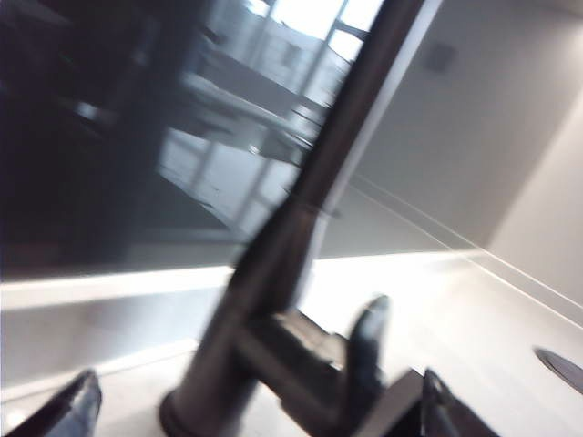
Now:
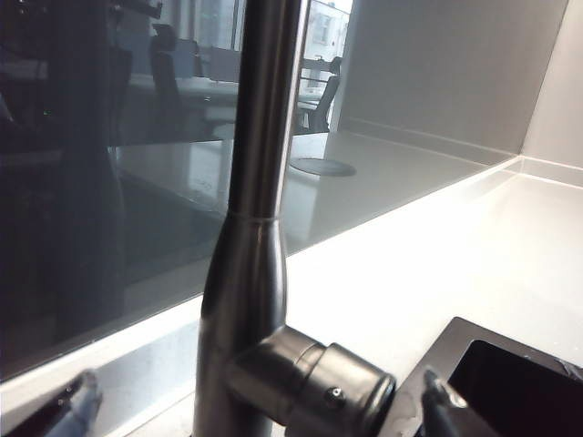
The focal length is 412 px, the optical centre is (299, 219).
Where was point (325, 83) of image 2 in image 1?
hidden
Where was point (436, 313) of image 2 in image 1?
[390, 358]
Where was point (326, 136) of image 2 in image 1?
hidden
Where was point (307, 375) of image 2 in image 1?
[311, 352]
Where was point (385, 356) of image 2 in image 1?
hidden
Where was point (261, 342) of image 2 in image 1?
[275, 317]
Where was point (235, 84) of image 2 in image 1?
[300, 99]
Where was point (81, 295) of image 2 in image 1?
[119, 230]
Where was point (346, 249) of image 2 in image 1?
[329, 276]
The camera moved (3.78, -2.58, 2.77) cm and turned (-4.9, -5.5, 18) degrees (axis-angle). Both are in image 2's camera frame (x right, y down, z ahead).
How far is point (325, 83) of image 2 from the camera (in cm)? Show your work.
Match in image 1: hidden, so can't triangulate
Depth ≈ 34.7 cm
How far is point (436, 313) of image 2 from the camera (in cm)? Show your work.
Match in image 1: (390, 358)
Lens distortion: small
Without the rotation = (390, 358) rotated by (4.9, 5.5, -18) degrees = (463, 283)
Shift in y = 283 - 313 = -30 px
Pixels from centre = 283 - 219 = 64 px
Depth = (focal length · move down - pixels from centre · move ahead) / shift = (412 · (-2.58) - 64 · 2.77) / (-30) = (-1062.96 - 177.28) / (-30) = -1240.24 / (-30) = 41.3 cm
